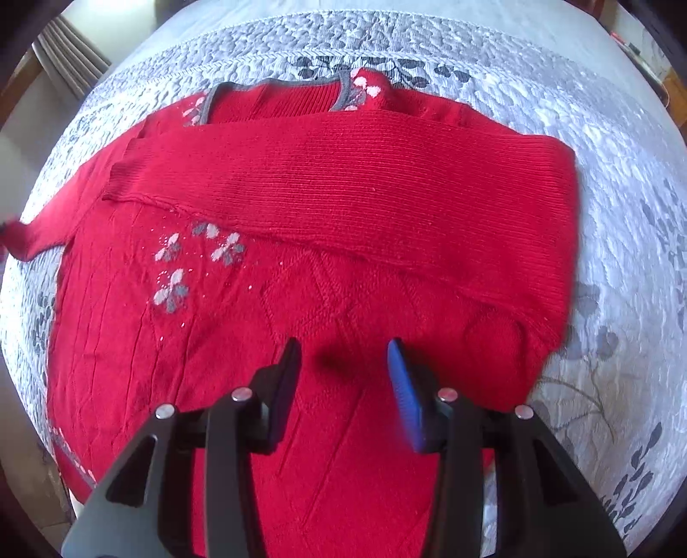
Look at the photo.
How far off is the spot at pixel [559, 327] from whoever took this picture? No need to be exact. ~11 centimeters.
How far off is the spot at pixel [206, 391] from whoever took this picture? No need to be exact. ~13 centimeters.
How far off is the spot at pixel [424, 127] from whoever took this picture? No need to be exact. ~15 centimeters.
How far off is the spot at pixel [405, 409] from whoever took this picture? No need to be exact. ~8 centimeters.
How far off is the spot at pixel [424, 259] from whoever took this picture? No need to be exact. ~13 centimeters.
